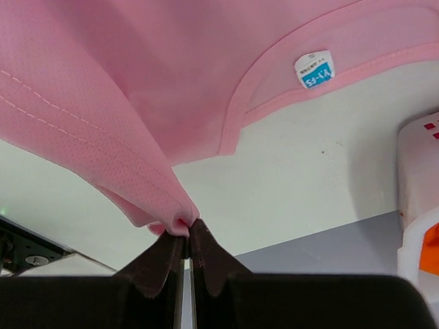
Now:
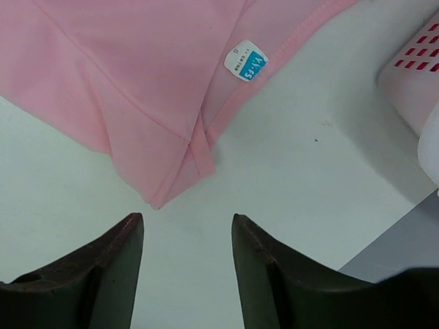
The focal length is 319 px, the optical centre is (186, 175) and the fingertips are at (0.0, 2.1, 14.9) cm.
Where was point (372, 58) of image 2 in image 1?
[410, 108]
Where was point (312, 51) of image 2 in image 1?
[372, 84]
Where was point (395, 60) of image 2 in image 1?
[427, 121]
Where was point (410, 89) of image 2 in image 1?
[427, 160]
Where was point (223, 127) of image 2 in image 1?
[261, 116]
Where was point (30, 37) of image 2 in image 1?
out of view
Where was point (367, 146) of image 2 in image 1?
[356, 172]
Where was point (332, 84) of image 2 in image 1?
[366, 115]
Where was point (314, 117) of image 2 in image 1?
[334, 135]
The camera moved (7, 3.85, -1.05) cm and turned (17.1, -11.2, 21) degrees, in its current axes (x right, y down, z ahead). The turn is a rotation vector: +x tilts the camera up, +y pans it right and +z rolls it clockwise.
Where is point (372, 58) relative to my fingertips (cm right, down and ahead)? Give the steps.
Match in image 1: (410, 108)
Lens distortion: small
Corrected for the turn = (410, 108) rotated by (-17.1, 11.2, -21) degrees = (472, 104)
Parallax in x = 472 - 372 = 100 px
Pixels from centre = 472 - 186 = 286 px
Depth = (focal length * move right - pixels from centre * move ahead) / parallax = (319 * 7 - 286 * (-1.05)) / 100 = (2233 - (-300.3)) / 100 = 2533.3 / 100 = 25.3 cm
Right of the camera ~ 15.0 cm
Down from the camera ~ -9.5 cm
Offset = (right, down, depth) - fingertips = (15.0, -9.5, 25.3) - (0.0, 2.1, 14.9) = (15.0, -11.6, 10.4) cm
Between the fingers? no
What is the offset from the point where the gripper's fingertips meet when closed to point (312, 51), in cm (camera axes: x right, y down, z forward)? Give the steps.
Match in image 1: (372, 84)
Lens distortion: small
Corrected for the turn = (372, 84) rotated by (-17.1, 11.2, -21) degrees = (415, 100)
Parallax in x = 415 - 312 = 103 px
Pixels from centre = 415 - 186 = 229 px
Depth = (focal length * move right - pixels from centre * move ahead) / parallax = (319 * 7 - 229 * (-1.05)) / 103 = (2233 - (-240.45)) / 103 = 2473.45 / 103 = 24.0 cm
Right of the camera = (x - centre x) * depth / focal length = (312 - 186) * 24.0 / 319 = 9.5 cm
Down from the camera = (y - centre y) * depth / focal length = (51 - 175) * 24.0 / 319 = -9.3 cm
Offset = (right, down, depth) - fingertips = (9.5, -9.3, 24.0) - (0.0, 2.1, 14.9) = (9.5, -11.4, 9.1) cm
Between the fingers? no
